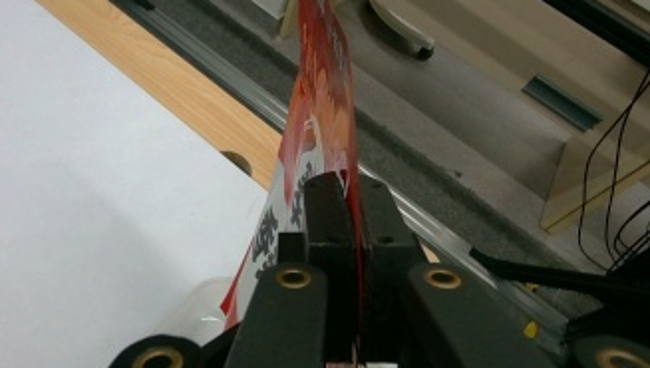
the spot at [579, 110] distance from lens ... 1.22 m
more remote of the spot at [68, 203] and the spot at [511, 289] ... the spot at [511, 289]
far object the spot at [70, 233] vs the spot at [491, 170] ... the spot at [491, 170]
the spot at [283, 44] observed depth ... 1.62 m
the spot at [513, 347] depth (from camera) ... 0.06 m
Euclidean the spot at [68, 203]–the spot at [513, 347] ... 0.38 m
